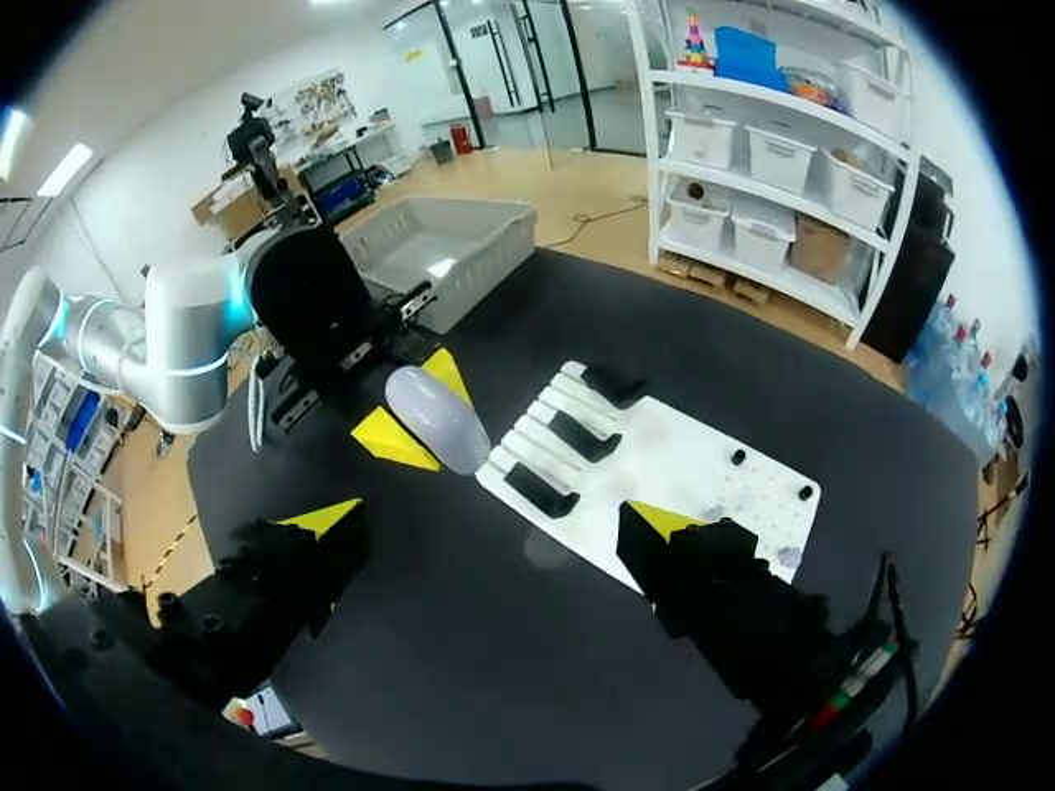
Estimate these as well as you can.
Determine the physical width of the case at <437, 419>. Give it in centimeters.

My estimate is 2.3 cm.

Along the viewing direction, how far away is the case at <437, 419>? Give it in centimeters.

Roughly 13.4 cm.

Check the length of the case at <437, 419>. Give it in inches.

around 2.2 in

